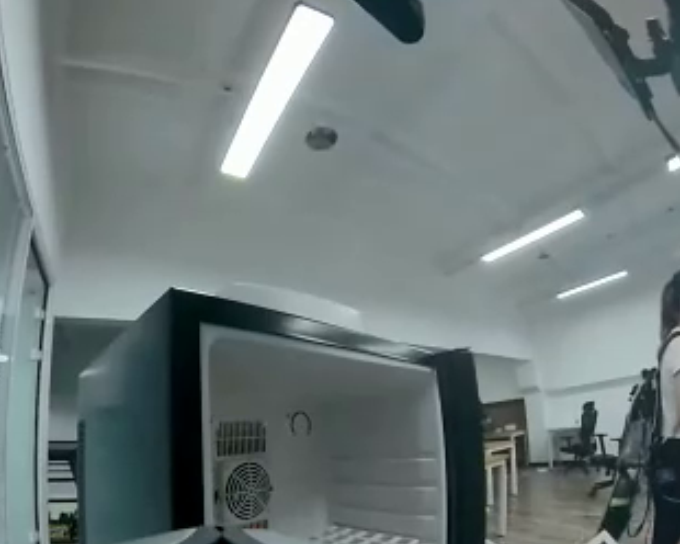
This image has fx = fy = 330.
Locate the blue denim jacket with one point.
No blue denim jacket in view.

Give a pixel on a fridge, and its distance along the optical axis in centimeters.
(281, 439), 47 cm

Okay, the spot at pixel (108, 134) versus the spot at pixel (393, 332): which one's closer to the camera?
spot at pixel (108, 134)

